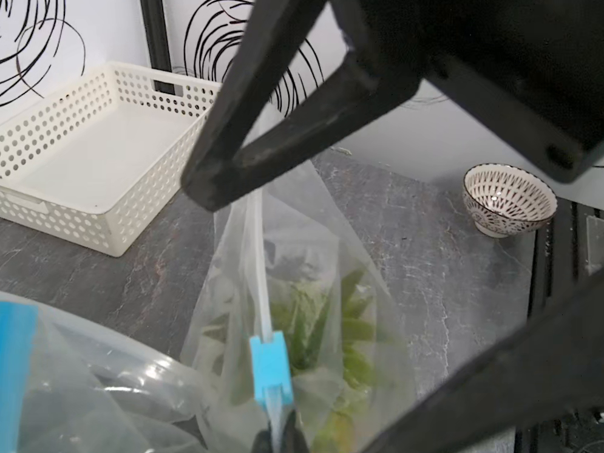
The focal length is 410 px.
What distance separates the point at column 346, row 19 from the camera? Use a full sentence.
From the lens, the point at column 346, row 19 is about 0.103 metres away.
What distance separates the point at column 394, row 48 from the camera? Use a full sentence.
From the lens, the point at column 394, row 48 is about 0.113 metres away.
What distance separates the point at column 456, row 174 from the camera? Use a full sentence.
From the lens, the point at column 456, row 174 is about 0.692 metres away.
What distance separates the point at column 441, row 449 from the camera? Use a full sentence.
From the lens, the point at column 441, row 449 is about 0.064 metres away.
What distance separates the point at column 84, row 19 from the camera? Use a full sentence.
From the lens, the point at column 84, row 19 is about 0.651 metres away.
What distance separates the point at column 271, row 405 from the camera? Use a full sentence.
From the lens, the point at column 271, row 405 is about 0.092 metres away.
